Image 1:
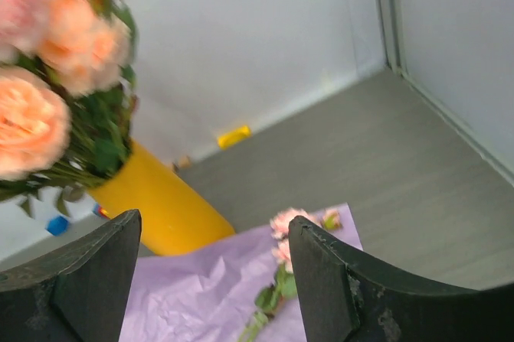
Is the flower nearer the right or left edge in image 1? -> left
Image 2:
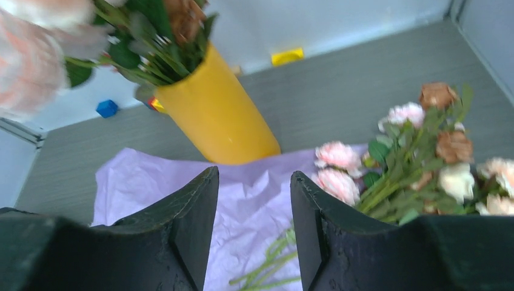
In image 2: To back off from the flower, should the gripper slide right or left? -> left
